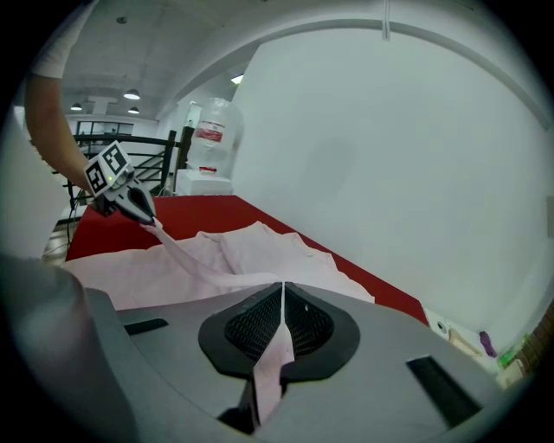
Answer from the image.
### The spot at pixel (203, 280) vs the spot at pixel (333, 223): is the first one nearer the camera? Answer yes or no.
yes

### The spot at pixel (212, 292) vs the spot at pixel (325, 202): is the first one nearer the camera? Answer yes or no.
yes

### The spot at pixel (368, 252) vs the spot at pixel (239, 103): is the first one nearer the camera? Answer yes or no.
yes

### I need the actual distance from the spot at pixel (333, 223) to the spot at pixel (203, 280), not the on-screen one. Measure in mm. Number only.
503

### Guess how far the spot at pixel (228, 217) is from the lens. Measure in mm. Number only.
529

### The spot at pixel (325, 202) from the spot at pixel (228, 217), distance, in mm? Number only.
421

